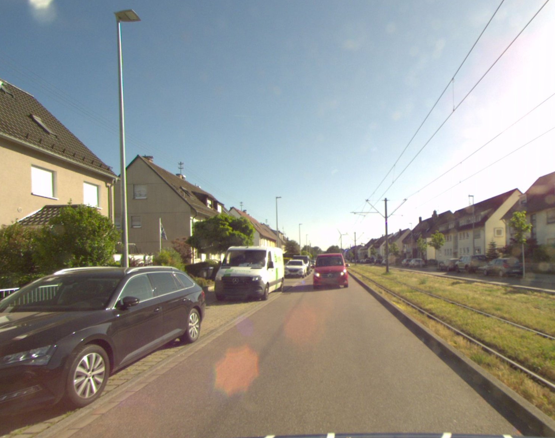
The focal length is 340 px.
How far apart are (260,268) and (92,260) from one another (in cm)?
592

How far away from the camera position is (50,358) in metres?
3.65

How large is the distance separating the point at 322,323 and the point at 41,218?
1261cm

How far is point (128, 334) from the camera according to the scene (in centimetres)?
474

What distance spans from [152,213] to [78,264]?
23.4 m

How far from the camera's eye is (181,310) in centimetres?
638

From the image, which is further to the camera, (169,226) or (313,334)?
(169,226)

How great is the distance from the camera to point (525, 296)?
12225 mm

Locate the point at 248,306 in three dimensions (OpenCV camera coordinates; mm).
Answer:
(-973, 3242, 12642)

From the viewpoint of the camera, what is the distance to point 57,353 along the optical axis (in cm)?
379

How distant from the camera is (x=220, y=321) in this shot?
9.74 metres

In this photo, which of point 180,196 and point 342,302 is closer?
point 342,302

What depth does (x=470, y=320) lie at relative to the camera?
8136 millimetres

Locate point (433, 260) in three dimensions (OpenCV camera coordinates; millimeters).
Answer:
(29643, 7725, 60720)

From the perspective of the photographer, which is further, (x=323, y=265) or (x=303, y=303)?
(x=323, y=265)

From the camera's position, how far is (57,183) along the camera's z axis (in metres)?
17.2

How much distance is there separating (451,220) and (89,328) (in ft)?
223

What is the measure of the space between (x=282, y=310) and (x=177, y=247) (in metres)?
16.1

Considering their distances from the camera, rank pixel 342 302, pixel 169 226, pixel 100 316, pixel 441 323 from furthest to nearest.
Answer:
pixel 169 226
pixel 342 302
pixel 441 323
pixel 100 316

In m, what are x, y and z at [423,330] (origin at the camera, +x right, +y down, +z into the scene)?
(3.43, 2.58, 7.34)

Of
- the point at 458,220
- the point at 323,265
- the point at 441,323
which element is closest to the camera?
the point at 441,323

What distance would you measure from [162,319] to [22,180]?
13.0 m

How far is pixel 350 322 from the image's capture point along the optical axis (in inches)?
346
